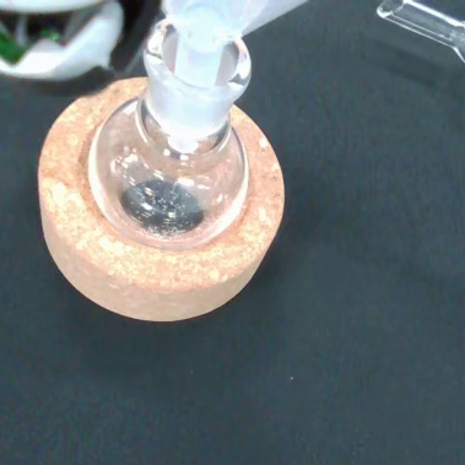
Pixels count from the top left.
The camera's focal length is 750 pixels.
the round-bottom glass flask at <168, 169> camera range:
22 cm.
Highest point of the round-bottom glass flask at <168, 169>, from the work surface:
9 cm.
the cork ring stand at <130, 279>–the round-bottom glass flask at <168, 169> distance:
3 cm.
